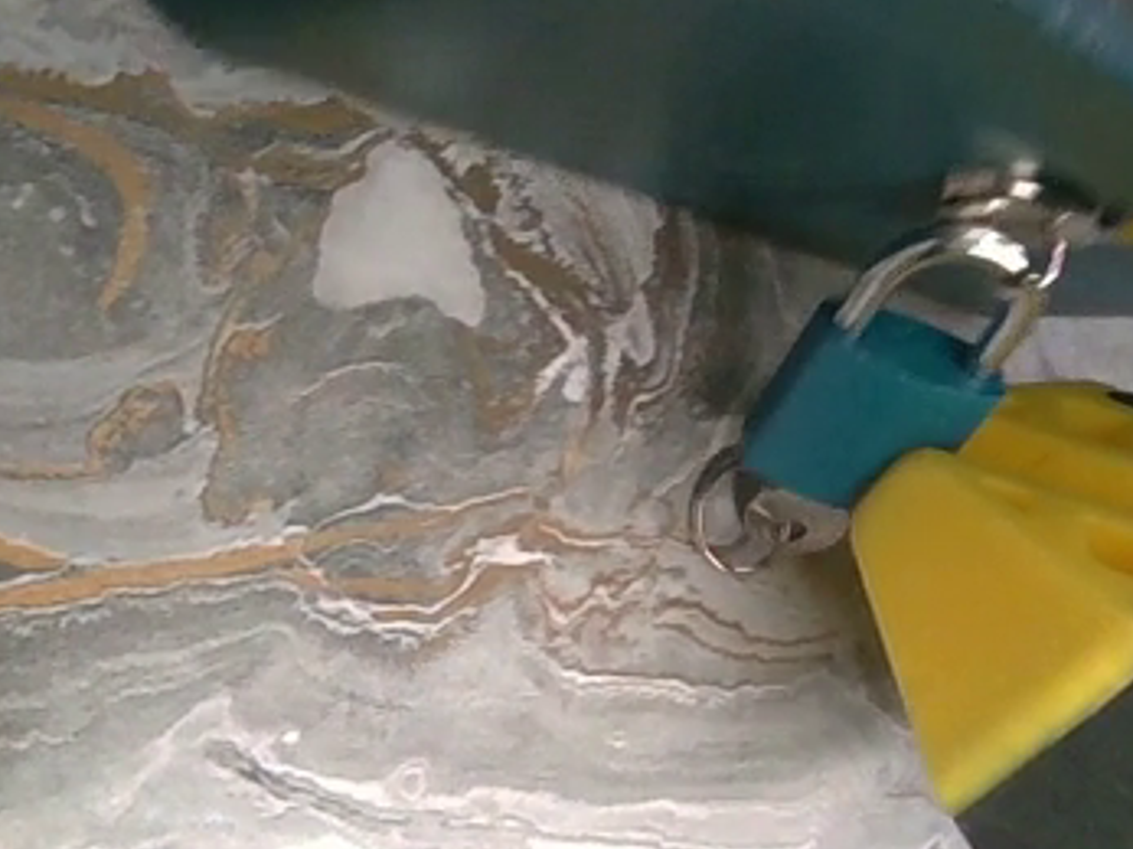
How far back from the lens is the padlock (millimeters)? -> 150
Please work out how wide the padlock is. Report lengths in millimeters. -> 24
